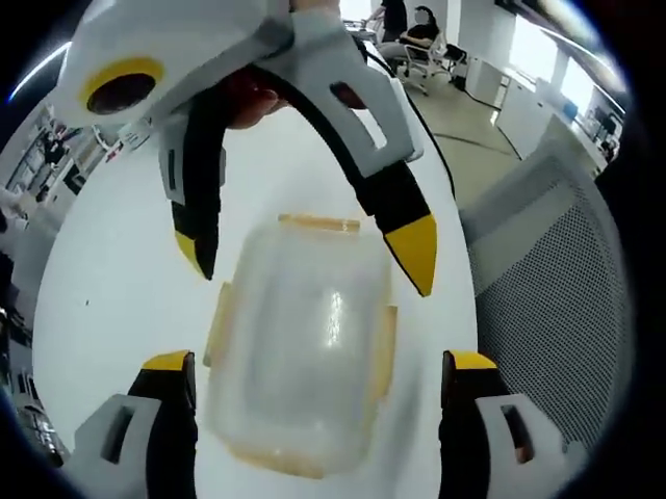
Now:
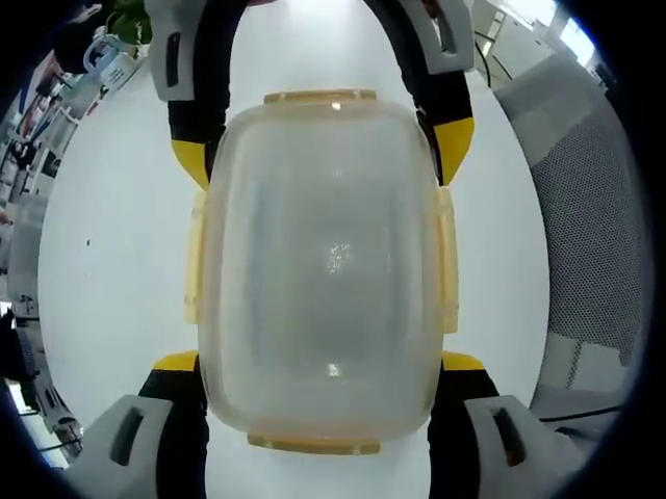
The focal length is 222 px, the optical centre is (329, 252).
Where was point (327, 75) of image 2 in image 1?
[274, 210]
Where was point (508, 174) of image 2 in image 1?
[437, 324]
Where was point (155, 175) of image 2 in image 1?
[139, 274]
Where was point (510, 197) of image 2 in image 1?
[430, 351]
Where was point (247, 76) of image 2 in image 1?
hidden
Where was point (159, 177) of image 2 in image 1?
[141, 278]
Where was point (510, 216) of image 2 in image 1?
[422, 372]
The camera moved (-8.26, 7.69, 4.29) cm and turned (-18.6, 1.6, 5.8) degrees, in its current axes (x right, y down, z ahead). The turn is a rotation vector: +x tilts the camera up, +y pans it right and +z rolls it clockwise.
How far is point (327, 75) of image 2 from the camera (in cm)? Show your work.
Match in image 1: (274, 210)
Lens distortion: too large to triangulate
Depth ≈ 19.5 cm
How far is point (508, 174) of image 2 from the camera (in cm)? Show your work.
Match in image 1: (437, 324)
Lens distortion: too large to triangulate
Depth ≈ 16.3 cm
